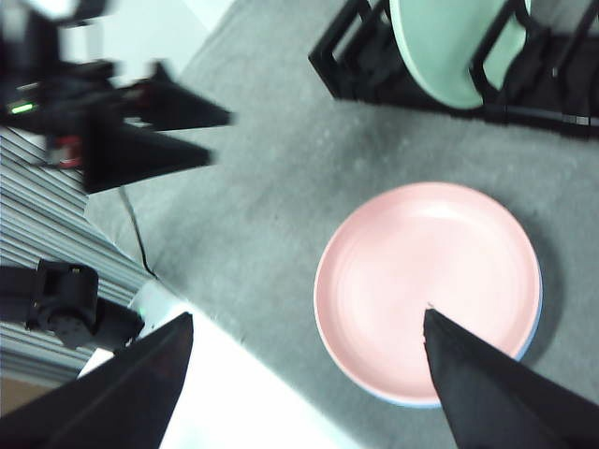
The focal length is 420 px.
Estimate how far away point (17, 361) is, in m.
1.500
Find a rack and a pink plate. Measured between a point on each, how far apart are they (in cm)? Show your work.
Rack: pixel (533, 97), depth ≈ 42.6 cm
Pink plate: pixel (440, 245), depth ≈ 41.0 cm
Gap in the image plane ≈ 17.8 cm
Depth gap = 42.6 - 41.0 = 1.6 cm
Distance = √(gap in the image plane² + depth gap²) = √(17.8² + 1.6²) = 17.9 cm
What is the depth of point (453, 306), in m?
0.375
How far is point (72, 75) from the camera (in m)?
0.302
